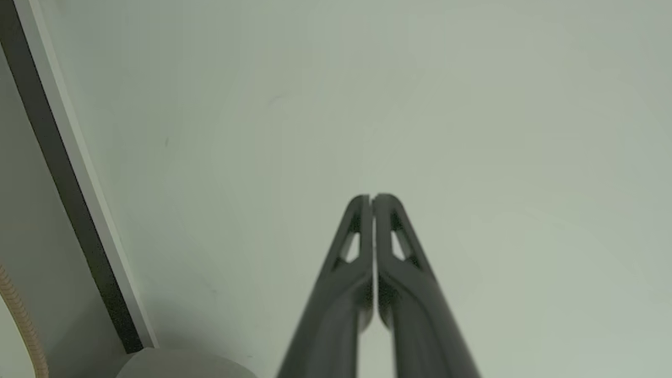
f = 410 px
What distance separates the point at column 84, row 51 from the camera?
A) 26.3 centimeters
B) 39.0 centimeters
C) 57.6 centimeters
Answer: C
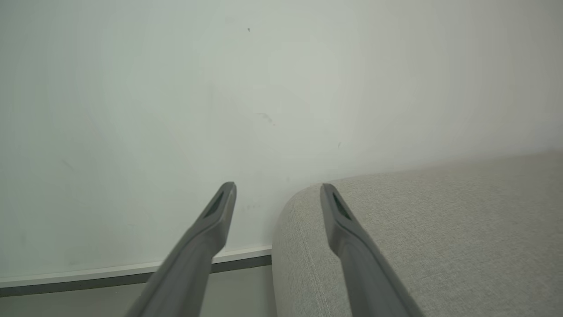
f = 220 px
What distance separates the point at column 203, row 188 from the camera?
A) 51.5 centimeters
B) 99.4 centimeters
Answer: A
